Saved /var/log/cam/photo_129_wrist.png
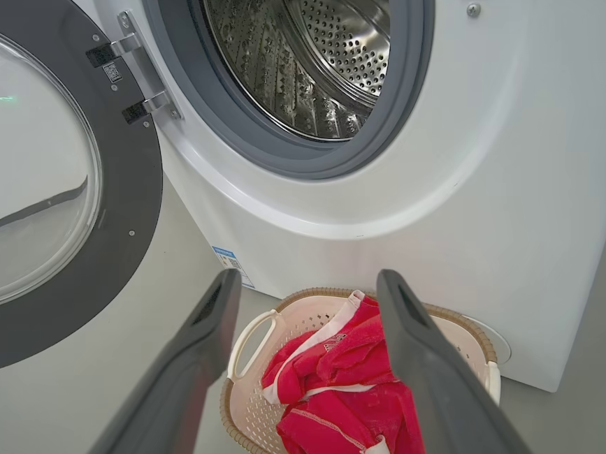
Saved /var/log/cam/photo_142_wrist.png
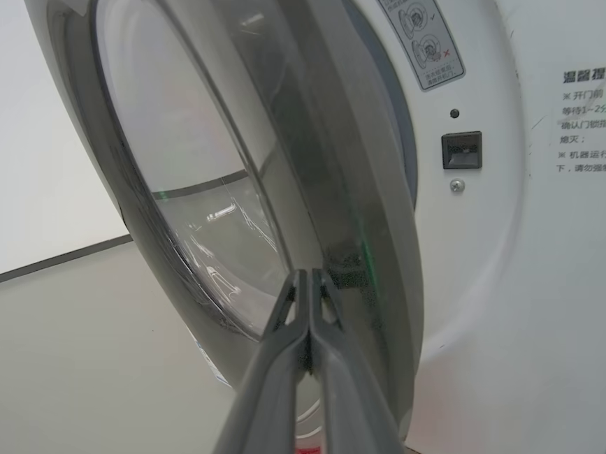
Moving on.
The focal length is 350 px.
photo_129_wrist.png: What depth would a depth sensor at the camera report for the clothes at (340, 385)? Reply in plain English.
It's 15.6 inches away.

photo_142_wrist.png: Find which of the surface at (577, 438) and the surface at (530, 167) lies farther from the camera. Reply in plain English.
The surface at (577, 438) is more distant.

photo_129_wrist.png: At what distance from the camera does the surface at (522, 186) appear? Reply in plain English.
The camera is 10.3 inches from the surface at (522, 186).

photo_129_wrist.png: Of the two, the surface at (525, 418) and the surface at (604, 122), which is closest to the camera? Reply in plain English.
That would be the surface at (604, 122).

